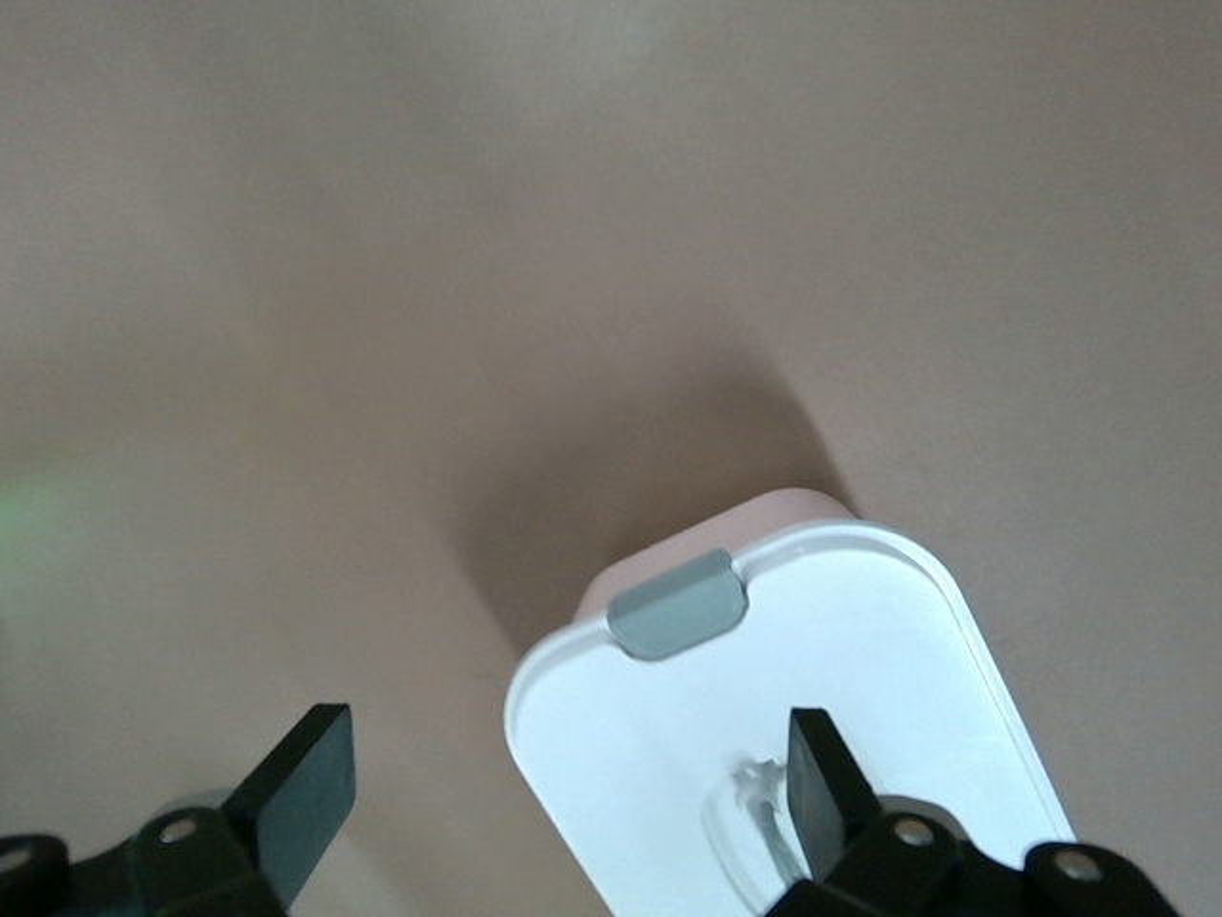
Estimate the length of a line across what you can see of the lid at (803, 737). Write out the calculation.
True size ≈ 23.5 cm
Edge pixels: (568, 844), (989, 653)
Apparent size = √((989 - 568)² + (844 - 653)²) = 462 px
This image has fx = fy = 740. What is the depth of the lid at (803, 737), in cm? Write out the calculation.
Depth = focal length · true size / apparent size = 740 · 23.5 / 462 = 37.6 cm
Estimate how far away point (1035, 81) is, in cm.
40.6
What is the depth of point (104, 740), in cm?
59.0
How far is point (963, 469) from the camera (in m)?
0.470
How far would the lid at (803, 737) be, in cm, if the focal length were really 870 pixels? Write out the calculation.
Depth = focal length · true size / apparent size = 870 · 23.5 / 462 = 44.3 cm
